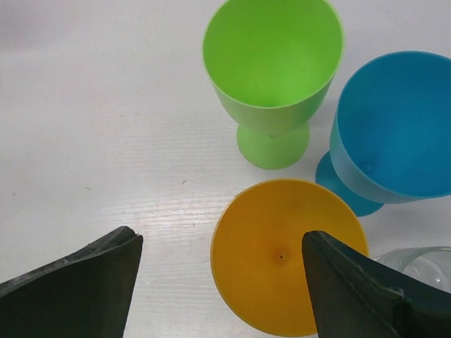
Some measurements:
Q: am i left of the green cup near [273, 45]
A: Yes
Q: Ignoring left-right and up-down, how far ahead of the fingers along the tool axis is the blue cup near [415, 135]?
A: Around 11.4 cm
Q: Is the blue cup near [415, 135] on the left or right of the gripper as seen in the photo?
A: Right
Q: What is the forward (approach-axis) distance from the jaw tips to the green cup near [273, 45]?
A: Around 16.2 cm
